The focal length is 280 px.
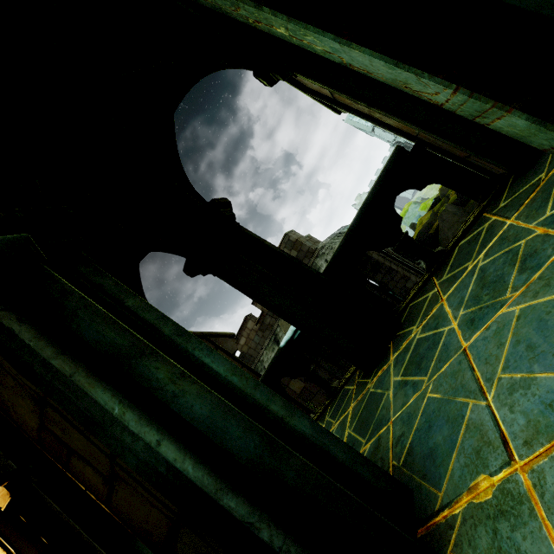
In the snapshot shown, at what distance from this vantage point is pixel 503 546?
108 centimetres

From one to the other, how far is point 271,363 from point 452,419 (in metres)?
3.79

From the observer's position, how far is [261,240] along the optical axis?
426 centimetres

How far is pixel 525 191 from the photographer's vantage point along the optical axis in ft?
8.68

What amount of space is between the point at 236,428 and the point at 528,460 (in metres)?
1.30

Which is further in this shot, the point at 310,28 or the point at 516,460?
the point at 516,460

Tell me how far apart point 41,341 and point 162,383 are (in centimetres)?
72

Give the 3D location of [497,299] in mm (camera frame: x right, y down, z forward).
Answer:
(1643, 171, 2066)

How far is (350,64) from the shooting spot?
113 cm

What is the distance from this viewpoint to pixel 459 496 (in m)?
1.39

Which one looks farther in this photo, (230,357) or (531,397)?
(230,357)

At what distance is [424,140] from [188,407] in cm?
422

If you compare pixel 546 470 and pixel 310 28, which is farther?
pixel 546 470

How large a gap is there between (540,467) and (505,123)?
4.41 feet

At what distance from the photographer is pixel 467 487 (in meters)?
1.37

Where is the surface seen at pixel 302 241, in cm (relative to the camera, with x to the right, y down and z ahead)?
(137, -187, 1481)

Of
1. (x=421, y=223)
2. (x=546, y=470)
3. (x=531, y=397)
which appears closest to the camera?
(x=546, y=470)

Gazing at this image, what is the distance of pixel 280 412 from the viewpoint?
178 cm

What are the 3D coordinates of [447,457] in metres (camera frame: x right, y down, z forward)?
(0.99, 1.05, 1.61)

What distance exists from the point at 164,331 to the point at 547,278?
98.1 inches

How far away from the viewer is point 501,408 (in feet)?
4.81

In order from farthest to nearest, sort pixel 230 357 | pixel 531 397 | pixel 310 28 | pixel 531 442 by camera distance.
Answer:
pixel 230 357 > pixel 531 397 > pixel 531 442 > pixel 310 28

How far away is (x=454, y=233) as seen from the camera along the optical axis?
57.8 feet
